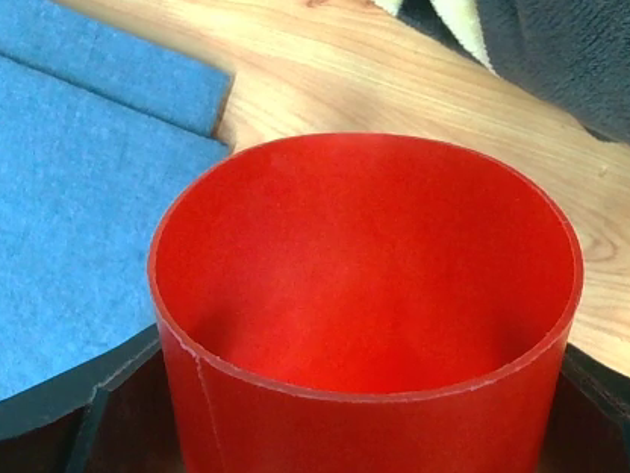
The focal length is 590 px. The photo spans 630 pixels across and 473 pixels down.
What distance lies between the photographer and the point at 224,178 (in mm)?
127

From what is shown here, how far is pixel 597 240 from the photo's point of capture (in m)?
0.261

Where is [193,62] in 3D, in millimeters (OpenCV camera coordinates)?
(-49, -71, 248)

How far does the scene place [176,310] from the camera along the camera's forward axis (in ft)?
0.372

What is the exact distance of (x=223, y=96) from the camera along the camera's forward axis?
0.256m

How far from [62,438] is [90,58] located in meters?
0.206

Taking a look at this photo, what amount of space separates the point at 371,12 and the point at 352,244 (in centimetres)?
14.6

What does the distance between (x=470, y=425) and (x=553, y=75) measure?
0.149 m

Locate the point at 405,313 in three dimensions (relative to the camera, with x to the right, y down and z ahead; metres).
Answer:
(0.024, 0.020, 0.153)

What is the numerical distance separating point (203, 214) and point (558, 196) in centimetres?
19.1

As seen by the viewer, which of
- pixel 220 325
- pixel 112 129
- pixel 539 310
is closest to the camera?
pixel 539 310

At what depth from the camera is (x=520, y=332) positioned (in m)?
0.123

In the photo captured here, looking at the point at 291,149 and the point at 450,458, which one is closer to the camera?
the point at 450,458

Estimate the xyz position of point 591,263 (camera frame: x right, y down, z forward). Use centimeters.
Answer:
(12.8, 1.2, 26.3)

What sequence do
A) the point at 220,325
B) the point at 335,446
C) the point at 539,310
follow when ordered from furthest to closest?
the point at 220,325 > the point at 539,310 > the point at 335,446

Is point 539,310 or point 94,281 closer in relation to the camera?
point 539,310

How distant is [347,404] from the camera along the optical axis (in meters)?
0.076

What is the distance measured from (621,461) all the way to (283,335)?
8.9 cm

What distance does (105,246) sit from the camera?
0.255 m

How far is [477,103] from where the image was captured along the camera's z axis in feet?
0.844

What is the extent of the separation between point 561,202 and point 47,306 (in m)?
0.229

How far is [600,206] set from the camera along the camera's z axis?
0.259 metres

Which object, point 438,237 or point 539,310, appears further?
point 438,237
